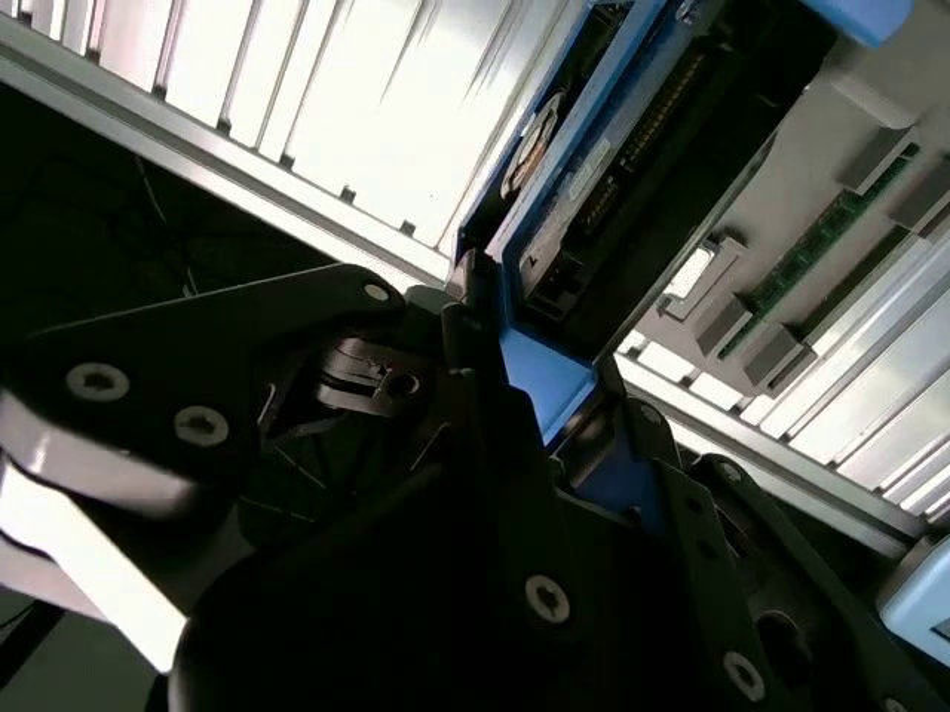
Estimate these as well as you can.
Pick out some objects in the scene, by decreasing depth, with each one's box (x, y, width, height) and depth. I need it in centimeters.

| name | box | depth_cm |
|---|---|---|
| light blue plastic part | [879, 537, 71, 129] | 39.2 |
| green memory module | [718, 142, 202, 217] | 29.5 |

